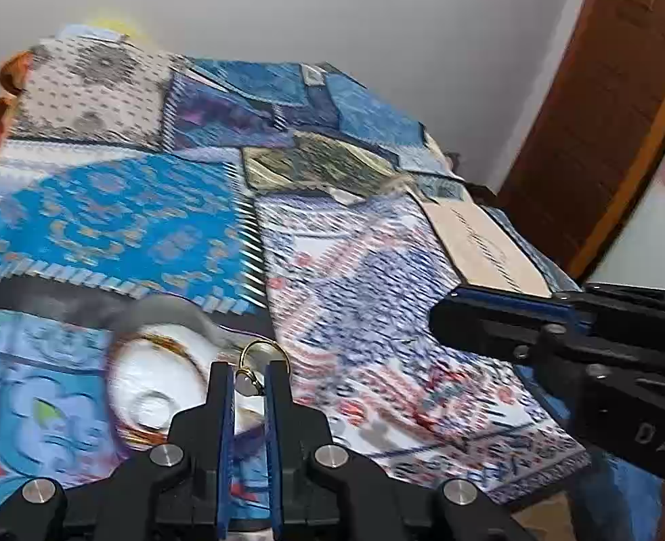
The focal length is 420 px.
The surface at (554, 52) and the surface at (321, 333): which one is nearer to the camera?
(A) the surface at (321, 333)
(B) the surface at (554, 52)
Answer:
(A) the surface at (321, 333)
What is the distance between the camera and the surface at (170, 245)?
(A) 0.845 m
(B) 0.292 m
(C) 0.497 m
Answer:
(B) 0.292 m
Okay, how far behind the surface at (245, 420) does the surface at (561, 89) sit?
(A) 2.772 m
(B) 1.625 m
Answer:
(B) 1.625 m
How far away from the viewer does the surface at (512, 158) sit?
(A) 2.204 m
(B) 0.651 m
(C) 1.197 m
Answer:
(A) 2.204 m
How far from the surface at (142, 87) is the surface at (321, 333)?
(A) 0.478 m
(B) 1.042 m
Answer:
(A) 0.478 m
